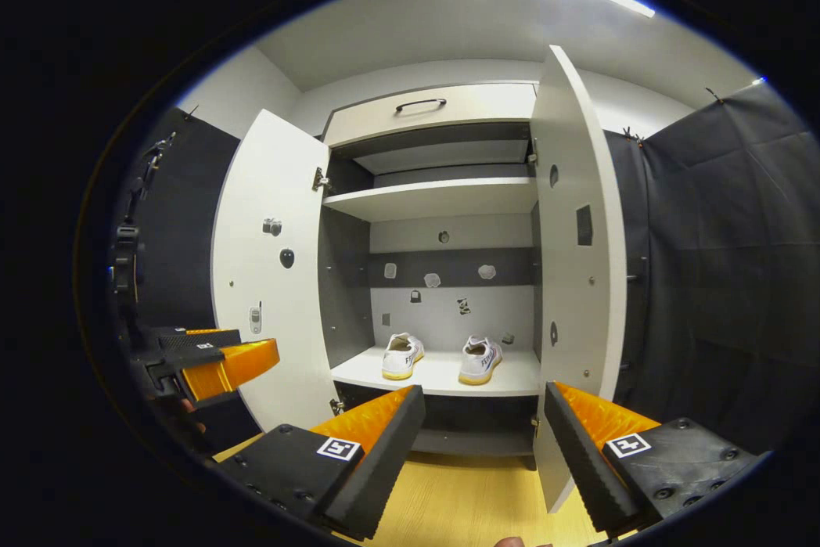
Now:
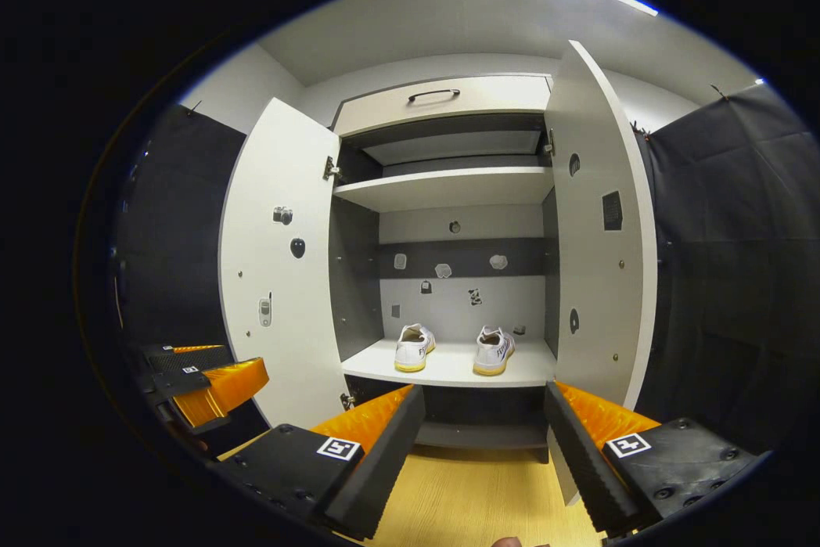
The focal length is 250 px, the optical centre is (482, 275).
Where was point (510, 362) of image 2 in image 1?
[496, 372]
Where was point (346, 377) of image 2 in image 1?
[335, 383]
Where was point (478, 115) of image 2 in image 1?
[464, 125]
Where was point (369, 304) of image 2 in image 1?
[360, 312]
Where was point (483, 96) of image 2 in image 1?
[469, 105]
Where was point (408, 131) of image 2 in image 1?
[396, 141]
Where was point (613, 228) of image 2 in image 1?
[584, 243]
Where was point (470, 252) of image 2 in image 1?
[459, 262]
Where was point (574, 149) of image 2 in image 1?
[554, 160]
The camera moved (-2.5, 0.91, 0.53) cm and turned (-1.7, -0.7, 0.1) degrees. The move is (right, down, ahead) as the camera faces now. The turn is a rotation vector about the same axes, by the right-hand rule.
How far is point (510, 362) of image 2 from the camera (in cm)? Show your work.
In image 1: (496, 372)
Lens distortion: too large to triangulate
Depth by eye: about 54.4 cm
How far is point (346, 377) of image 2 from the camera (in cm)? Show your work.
In image 1: (335, 383)
Lens distortion: too large to triangulate
Depth by eye: about 46.9 cm
